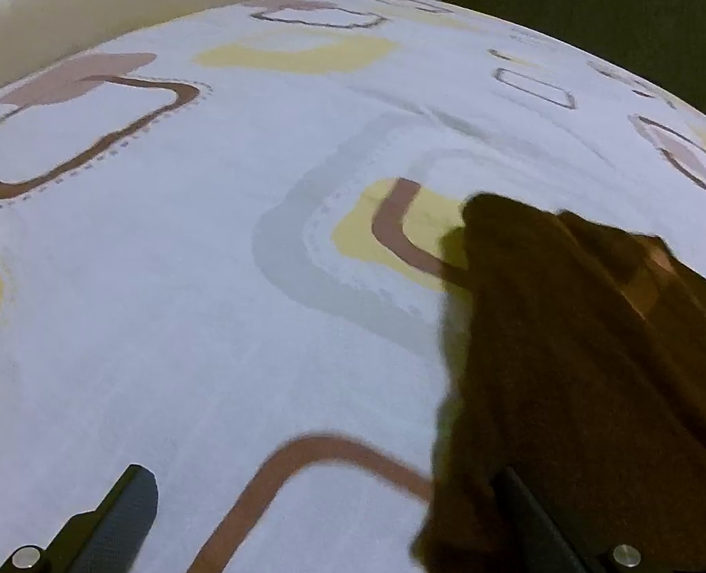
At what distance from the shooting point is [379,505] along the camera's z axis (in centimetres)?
10.1

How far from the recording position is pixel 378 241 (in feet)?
0.599

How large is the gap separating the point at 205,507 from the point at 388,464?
5.3 cm

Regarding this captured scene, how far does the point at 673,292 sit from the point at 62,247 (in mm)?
312

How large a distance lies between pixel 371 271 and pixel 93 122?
27.5cm

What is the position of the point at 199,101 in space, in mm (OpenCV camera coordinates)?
(-120, -155, 299)

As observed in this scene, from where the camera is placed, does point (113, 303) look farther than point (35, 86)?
No

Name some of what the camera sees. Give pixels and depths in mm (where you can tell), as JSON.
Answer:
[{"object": "cream padded headboard", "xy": [50, 34]}, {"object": "patterned bed sheet", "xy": [159, 305], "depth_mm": 145}]

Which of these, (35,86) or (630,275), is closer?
(630,275)

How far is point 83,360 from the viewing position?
12.3 cm

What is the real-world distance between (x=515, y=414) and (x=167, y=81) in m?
0.400

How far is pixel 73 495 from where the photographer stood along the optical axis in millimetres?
89

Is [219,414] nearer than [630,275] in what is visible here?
Yes

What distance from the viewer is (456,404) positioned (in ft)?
0.420

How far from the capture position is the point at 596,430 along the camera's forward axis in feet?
0.340

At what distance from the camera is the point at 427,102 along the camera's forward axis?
0.325 meters

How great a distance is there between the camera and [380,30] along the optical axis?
1.882 feet

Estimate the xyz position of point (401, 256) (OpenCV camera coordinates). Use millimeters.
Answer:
(20, -13, 176)
